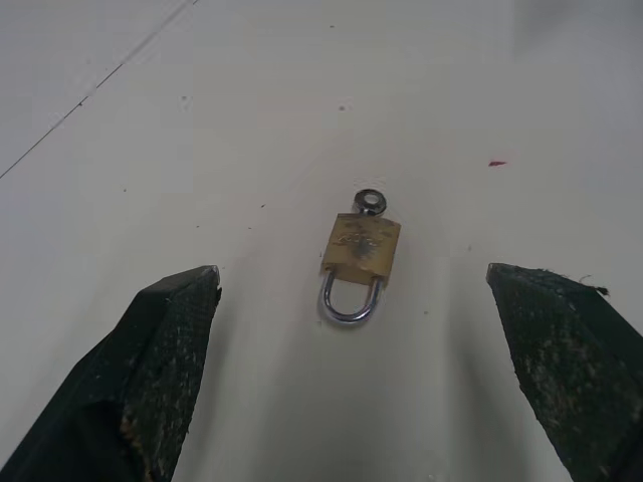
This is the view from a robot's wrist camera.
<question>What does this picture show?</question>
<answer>A small brass padlock with a silver shackle lies on a scuffed white surface between two dark gripper fingers.</answer>
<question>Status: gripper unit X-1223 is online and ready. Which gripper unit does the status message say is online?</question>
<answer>The unit that is online is X-1223.</answer>
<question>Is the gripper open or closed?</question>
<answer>It is open.</answer>
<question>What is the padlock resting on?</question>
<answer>The padlock is on a white surface.</answer>
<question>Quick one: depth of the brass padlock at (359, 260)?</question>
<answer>approximately 12.8 cm</answer>
